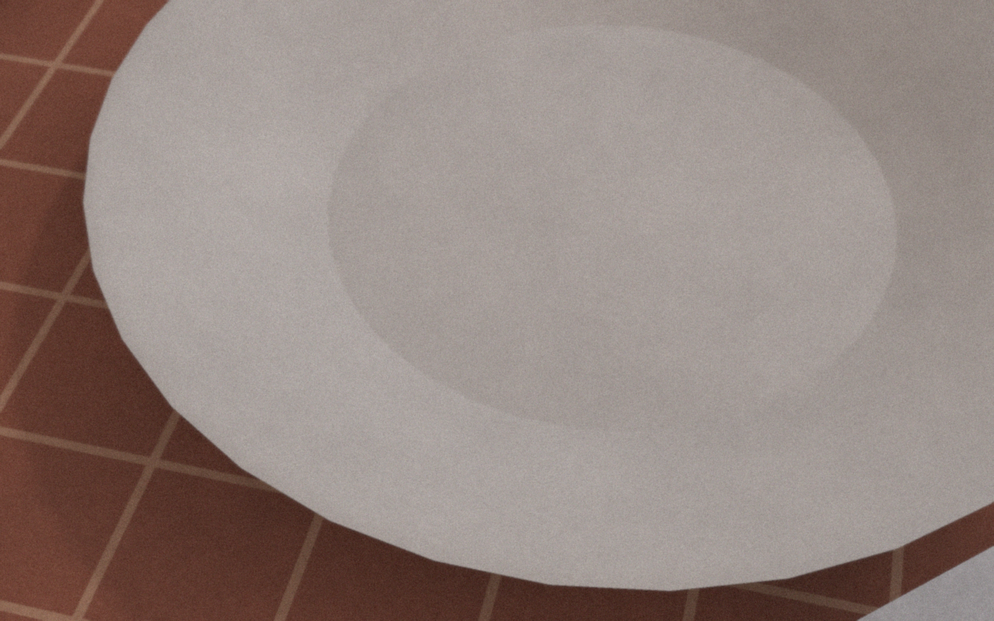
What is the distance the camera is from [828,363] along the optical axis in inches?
10.12

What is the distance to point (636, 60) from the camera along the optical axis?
31.3 cm

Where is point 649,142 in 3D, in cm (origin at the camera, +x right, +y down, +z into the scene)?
(3.2, -3.5, 29.6)

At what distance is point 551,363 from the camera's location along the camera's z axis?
0.26 meters

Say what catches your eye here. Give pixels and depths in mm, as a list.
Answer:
- plate [570,271]: 272 mm

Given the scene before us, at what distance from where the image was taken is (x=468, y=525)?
8.49 inches

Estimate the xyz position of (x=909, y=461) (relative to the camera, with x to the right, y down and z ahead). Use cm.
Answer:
(6.6, 2.4, 22.7)

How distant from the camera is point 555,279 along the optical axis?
0.27m

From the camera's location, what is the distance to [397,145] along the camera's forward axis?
0.30 metres

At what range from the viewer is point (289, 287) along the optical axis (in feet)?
0.87

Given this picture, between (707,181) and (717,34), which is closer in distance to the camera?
(707,181)

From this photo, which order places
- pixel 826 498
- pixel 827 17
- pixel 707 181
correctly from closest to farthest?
pixel 826 498 < pixel 707 181 < pixel 827 17

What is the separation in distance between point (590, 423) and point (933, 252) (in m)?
0.08

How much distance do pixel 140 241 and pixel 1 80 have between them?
87 mm

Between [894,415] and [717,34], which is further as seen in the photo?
[717,34]

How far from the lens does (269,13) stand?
0.30m

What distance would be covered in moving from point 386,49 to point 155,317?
0.10m

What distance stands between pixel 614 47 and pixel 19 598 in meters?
0.17
